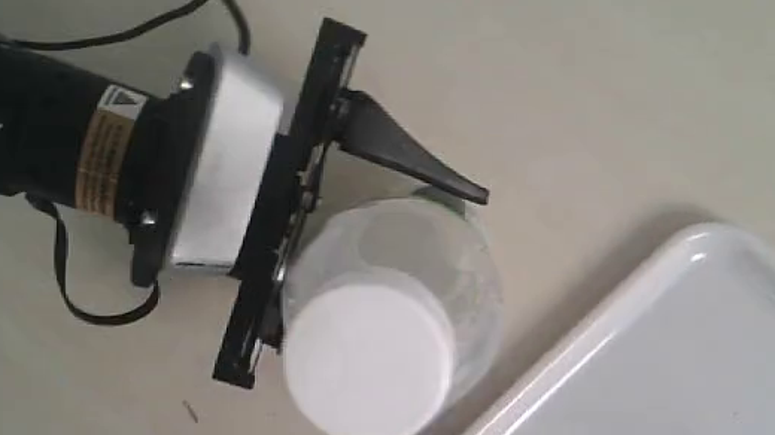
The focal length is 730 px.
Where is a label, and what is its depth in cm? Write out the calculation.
Pixel: (118, 112)
Edge pixels: (89, 210), (124, 88)
Size in the image = √((124 − 89)² + (210 − 88)²) = 127 px
Real size ≈ 5.2 cm
Depth = focal length × real size ÷ size in the image = 730 × 5.2 ÷ 127 = 29.9 cm
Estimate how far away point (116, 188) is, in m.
0.30
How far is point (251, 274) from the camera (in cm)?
32.5
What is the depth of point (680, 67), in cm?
39.2
